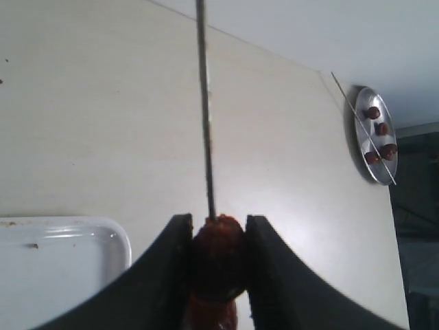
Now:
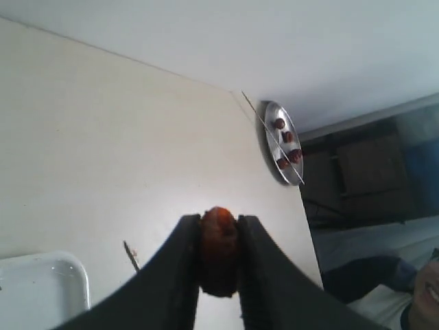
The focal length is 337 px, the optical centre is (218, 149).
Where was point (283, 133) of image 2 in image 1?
[376, 124]
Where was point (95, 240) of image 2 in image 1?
[143, 210]
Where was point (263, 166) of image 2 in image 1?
[348, 158]
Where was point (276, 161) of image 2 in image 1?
[364, 154]
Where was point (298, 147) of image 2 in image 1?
[393, 142]
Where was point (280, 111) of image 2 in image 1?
[376, 98]
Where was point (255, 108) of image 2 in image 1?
[345, 93]
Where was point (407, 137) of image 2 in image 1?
out of view
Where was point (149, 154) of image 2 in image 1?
[215, 127]
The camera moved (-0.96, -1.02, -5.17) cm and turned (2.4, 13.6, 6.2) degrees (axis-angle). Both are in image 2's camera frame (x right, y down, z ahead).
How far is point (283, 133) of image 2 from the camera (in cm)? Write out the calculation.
Same point in image 1: (376, 124)
Lens distortion: small
With the camera's turn undone = (376, 124) rotated by (-2.4, -13.6, -6.2) degrees = (284, 128)
Parallax in y = 128 - 133 = -5 px, too small to triangulate
Depth by eye ≈ 82.8 cm
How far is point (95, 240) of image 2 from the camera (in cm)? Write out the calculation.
Same point in image 1: (143, 210)
Lens distortion: small
With the camera's turn undone = (143, 210) rotated by (-2.4, -13.6, -6.2) degrees = (60, 244)
Parallax in x = 60 - 95 = -35 px
Pixels from centre = 60 - 218 = -158 px
Depth = (focal length * move right - pixels from centre * move ahead) / parallax = (337 * (-0.96) - (-158) * (-5.17)) / (-35) = (-323.52 - 816.86) / (-35) = -1140.38 / (-35) = 32.6 cm
